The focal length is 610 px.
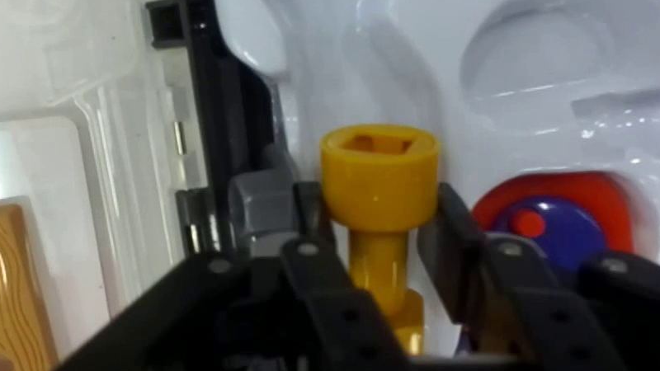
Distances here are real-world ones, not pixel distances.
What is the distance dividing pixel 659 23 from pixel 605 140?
0.036 m

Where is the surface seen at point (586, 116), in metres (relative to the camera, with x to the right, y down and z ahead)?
(0.077, -0.021, 0.192)

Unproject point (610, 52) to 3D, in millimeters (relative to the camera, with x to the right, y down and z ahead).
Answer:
(84, -41, 191)

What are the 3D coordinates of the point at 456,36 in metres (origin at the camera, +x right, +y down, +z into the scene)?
(0.035, -0.041, 0.169)

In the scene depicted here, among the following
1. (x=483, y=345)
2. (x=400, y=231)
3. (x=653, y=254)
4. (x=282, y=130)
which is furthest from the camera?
(x=653, y=254)

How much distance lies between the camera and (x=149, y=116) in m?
0.201

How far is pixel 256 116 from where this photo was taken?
0.568 ft

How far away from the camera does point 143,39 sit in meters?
0.192

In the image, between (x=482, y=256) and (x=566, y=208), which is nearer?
(x=482, y=256)

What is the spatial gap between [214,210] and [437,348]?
8.1 centimetres

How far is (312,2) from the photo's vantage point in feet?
0.577

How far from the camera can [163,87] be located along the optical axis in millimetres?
176

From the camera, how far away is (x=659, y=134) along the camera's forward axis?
0.193 m

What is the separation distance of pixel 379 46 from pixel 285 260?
78 millimetres

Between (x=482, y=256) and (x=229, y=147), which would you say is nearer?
(x=482, y=256)

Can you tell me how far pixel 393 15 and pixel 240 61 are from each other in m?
0.044

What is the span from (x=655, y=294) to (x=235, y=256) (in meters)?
0.079

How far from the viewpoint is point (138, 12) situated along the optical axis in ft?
0.617

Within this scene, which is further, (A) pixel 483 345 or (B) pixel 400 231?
(B) pixel 400 231

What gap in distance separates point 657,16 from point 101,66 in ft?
0.559

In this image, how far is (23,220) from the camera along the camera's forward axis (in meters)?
0.207

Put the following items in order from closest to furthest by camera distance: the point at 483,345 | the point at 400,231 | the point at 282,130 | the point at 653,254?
the point at 483,345, the point at 400,231, the point at 282,130, the point at 653,254

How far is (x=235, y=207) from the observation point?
0.567 ft
